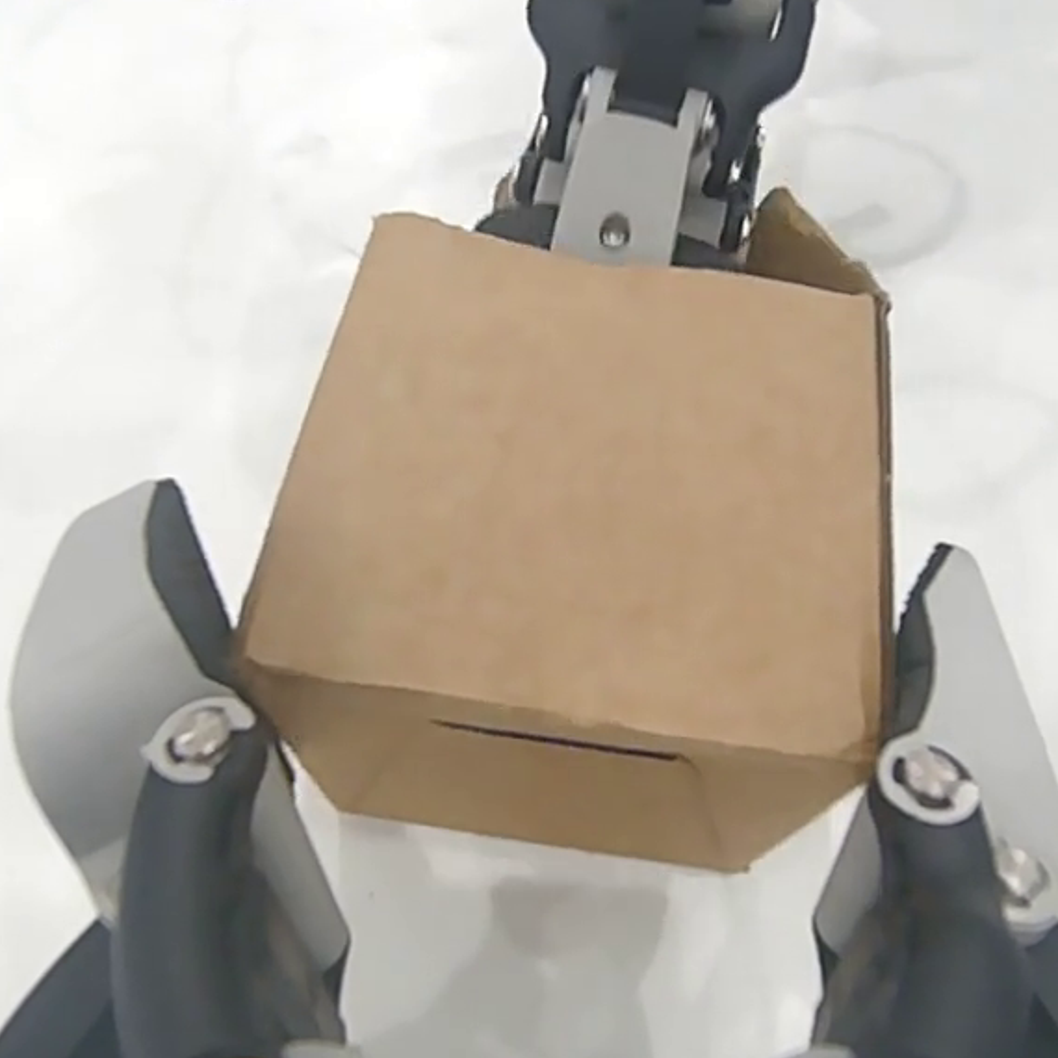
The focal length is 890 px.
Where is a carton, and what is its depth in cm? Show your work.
Position in the image: (591, 477)
Opposite edges: (269, 527), (888, 556)
Apparent size = √((888 - 269)² + (556 - 527)²) = 620 px
True size ≈ 8.0 cm
Distance from the camera = focal length × true size / apparent size = 890 × 8.0 / 620 = 11.5 cm
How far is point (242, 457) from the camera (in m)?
0.22
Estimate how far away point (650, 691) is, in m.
0.11
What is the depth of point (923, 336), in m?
0.26
